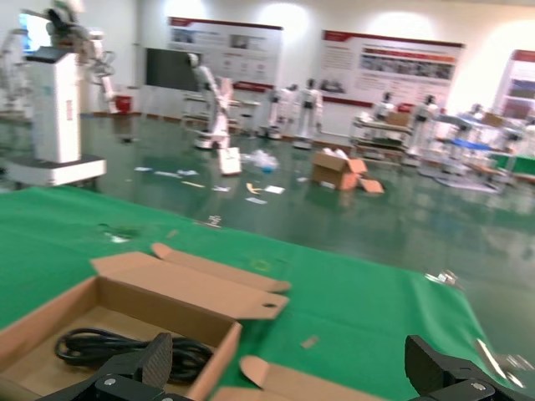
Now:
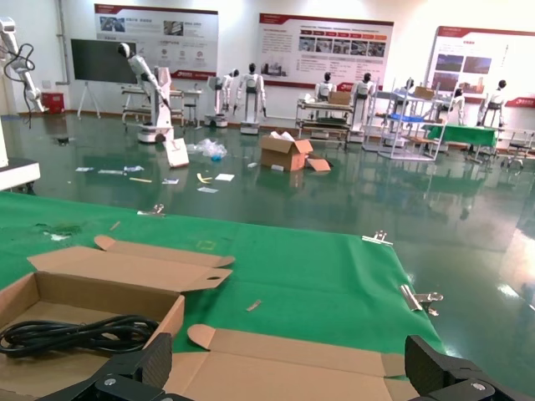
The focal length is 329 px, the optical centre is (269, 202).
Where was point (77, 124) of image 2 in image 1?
[141, 125]
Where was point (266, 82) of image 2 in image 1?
[323, 98]
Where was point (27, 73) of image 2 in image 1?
[105, 77]
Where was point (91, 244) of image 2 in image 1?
[148, 250]
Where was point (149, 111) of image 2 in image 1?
[207, 118]
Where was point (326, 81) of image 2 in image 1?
[385, 101]
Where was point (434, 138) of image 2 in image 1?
[499, 168]
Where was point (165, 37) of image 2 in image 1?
[230, 49]
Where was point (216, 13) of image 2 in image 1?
[281, 29]
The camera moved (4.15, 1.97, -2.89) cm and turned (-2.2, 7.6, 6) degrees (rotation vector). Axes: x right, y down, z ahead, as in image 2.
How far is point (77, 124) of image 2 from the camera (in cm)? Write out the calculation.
Same point in image 1: (141, 125)
Lens distortion: small
Corrected for the turn = (141, 125) rotated by (2.2, -7.6, -6) degrees = (77, 123)
Disparity in y = 123 - 124 = -1 px, too small to triangulate
Depth ≈ 640.0 cm
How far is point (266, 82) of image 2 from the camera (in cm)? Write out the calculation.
Same point in image 1: (323, 98)
Lens distortion: small
Corrected for the turn = (323, 98) rotated by (2.2, -7.6, -6) degrees = (268, 82)
Disparity in x = 268 - 266 = 2 px, too small to triangulate
Depth ≈ 663.7 cm
